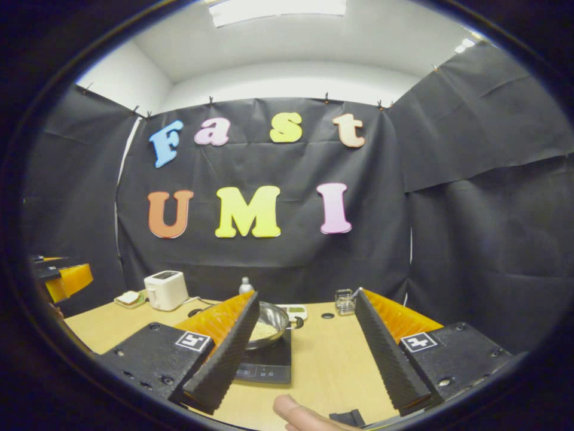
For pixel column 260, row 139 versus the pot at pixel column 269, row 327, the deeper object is pixel column 260, row 139.
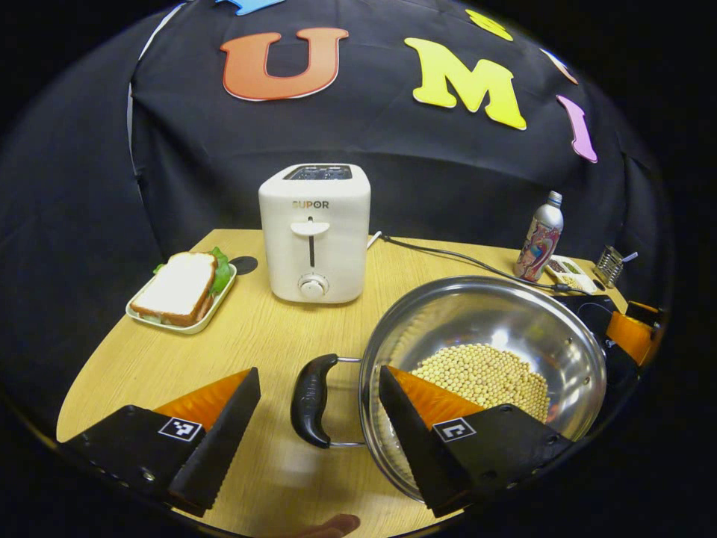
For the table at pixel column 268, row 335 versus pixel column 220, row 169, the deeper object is pixel column 220, row 169.
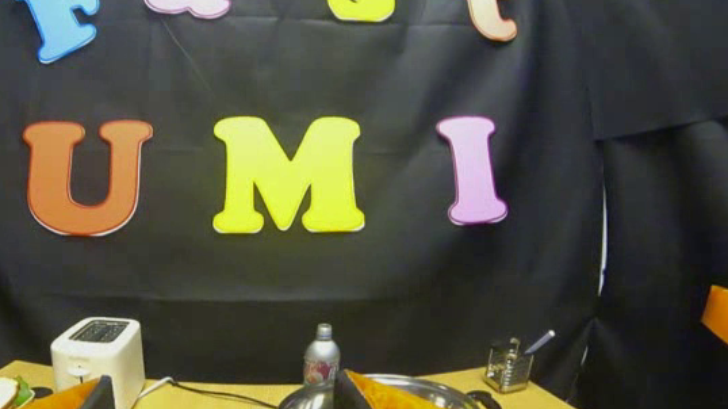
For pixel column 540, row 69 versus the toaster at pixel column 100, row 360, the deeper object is pixel column 540, row 69.
